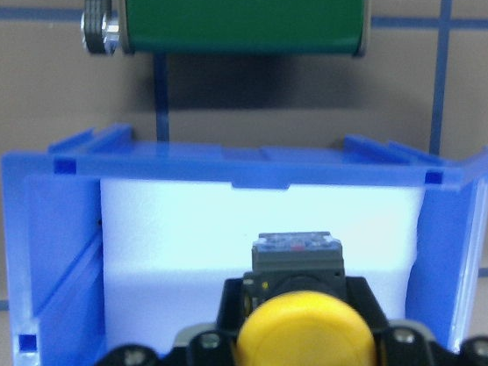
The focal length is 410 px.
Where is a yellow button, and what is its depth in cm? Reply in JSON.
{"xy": [302, 329], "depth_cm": 11.9}
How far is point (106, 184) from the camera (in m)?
0.306
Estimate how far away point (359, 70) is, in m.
0.345
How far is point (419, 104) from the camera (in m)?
0.357
